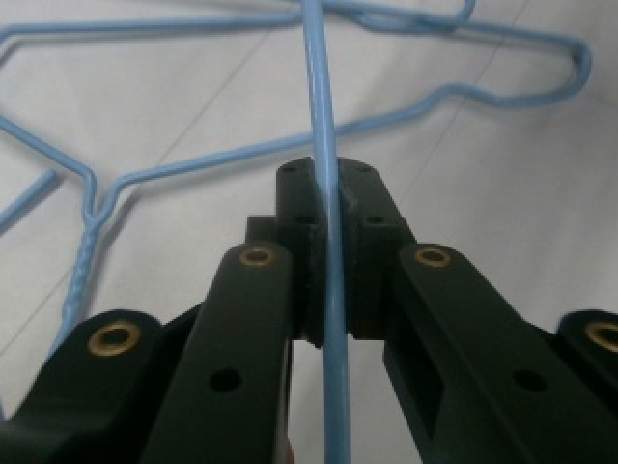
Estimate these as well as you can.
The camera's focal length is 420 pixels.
Depth to the spot at (182, 33), please. Answer: About 7.4 inches from the camera.
In this image, is the spot at (485, 256) over 20 inches away from the camera? Yes or no? Answer: No
the depth at the spot at (172, 103)? Answer: 7.0 inches.
depth from camera for the spot at (8, 91) Answer: The camera is 6.9 inches from the spot at (8, 91).
In three-dimensional space, how far apart are the spot at (437, 66) and the spot at (367, 376)? Answer: roughly 5.5 inches
please estimate depth for the spot at (367, 376) Answer: Its depth is about 6.1 inches.
